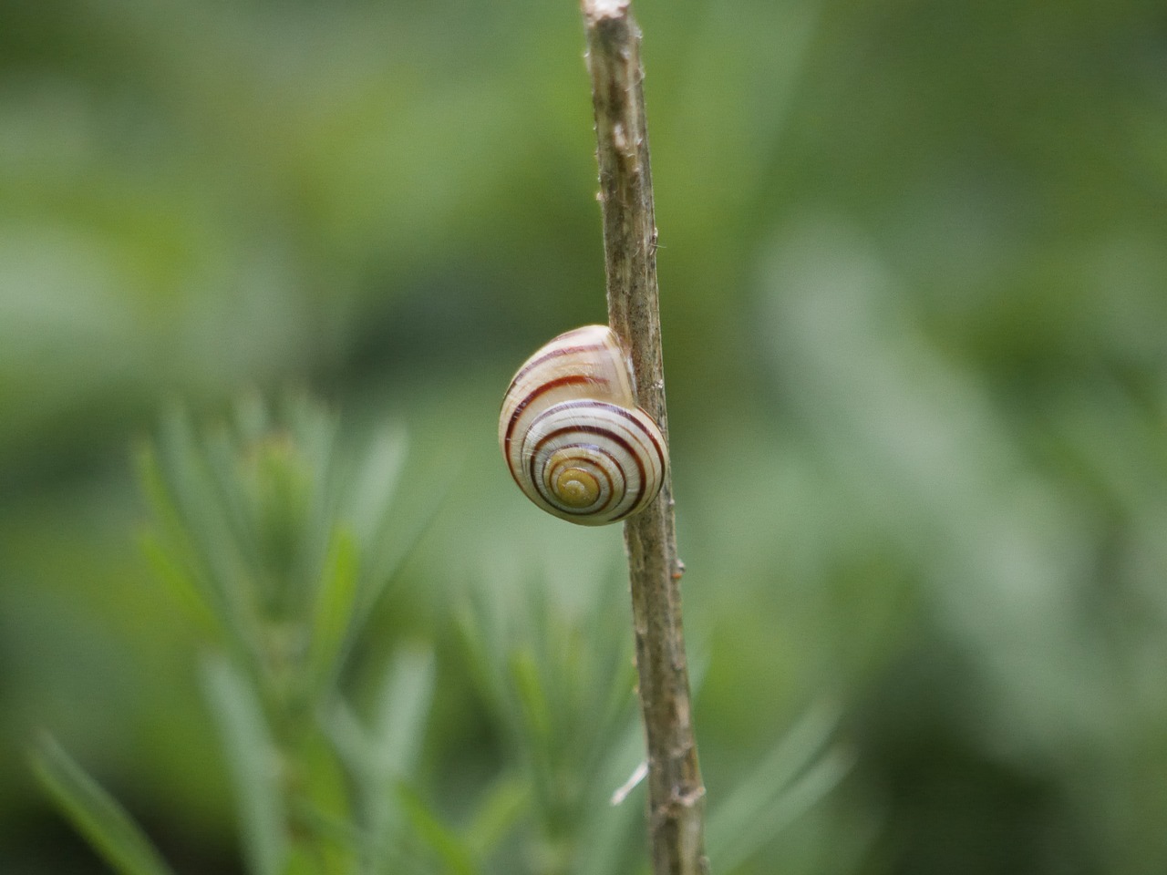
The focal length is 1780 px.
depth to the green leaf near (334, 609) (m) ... 0.184
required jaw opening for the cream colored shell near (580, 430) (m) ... 0.016
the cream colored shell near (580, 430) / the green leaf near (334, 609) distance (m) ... 0.033
